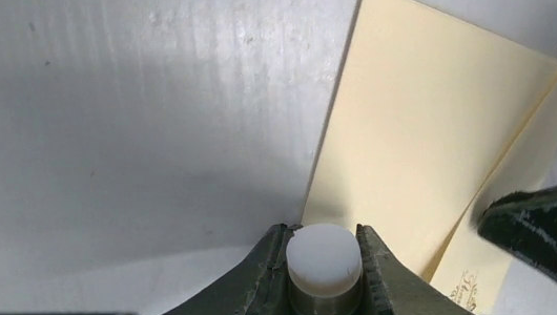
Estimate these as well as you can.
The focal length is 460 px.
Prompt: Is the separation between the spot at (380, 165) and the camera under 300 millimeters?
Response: Yes

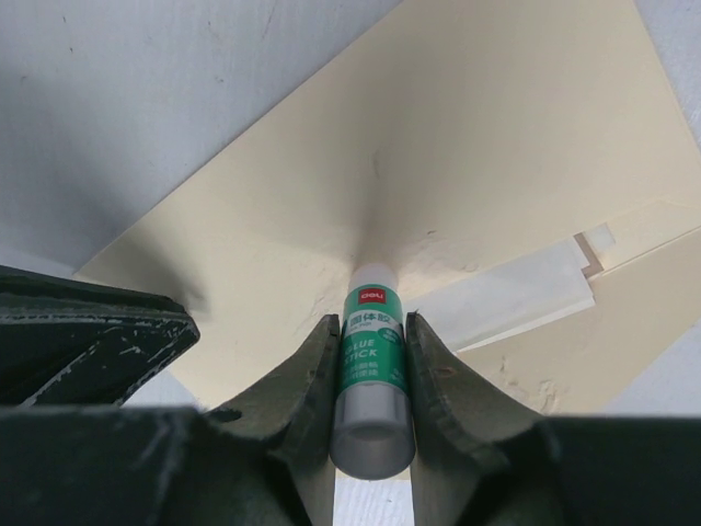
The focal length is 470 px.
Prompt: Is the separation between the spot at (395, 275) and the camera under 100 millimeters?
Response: No

